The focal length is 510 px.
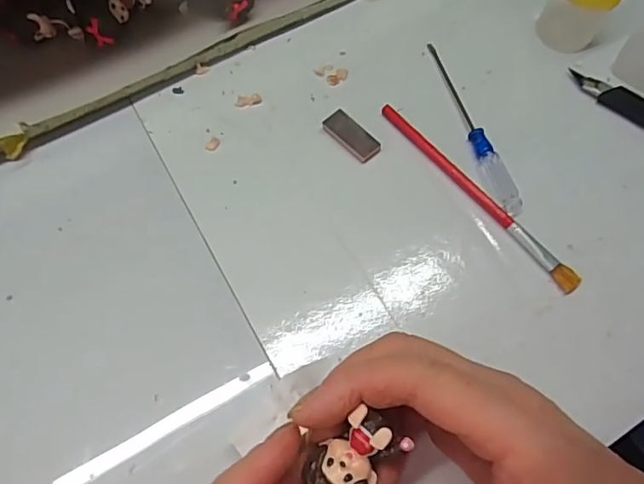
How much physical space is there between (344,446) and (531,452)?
0.062m

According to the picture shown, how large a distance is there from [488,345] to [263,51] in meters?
0.220

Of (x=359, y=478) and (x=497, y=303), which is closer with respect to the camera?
(x=359, y=478)

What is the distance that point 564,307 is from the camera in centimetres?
26.5

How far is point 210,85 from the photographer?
1.014 feet

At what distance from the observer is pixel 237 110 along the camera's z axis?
0.302 meters

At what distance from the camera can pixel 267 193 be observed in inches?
11.12

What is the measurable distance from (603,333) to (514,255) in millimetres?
58

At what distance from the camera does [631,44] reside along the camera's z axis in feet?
1.053

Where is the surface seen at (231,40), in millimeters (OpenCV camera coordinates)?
(-55, -122, 311)

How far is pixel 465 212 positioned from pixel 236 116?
0.467ft

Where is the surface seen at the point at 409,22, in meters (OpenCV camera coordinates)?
(0.058, -0.145, 0.339)

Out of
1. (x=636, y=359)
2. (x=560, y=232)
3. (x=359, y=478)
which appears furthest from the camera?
(x=560, y=232)

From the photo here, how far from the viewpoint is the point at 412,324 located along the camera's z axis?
0.840ft

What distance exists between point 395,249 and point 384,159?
0.054 metres

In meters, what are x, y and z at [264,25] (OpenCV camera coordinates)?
(-0.035, -0.133, 0.313)

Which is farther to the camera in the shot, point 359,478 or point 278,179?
point 278,179

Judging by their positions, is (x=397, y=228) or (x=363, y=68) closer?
(x=397, y=228)

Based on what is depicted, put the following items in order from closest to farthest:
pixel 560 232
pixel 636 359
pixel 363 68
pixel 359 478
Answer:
pixel 359 478, pixel 636 359, pixel 560 232, pixel 363 68

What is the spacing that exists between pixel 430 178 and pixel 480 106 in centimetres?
6.3

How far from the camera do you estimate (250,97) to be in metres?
0.302

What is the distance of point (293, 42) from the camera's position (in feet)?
1.071

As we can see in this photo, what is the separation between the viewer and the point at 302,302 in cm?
25.8
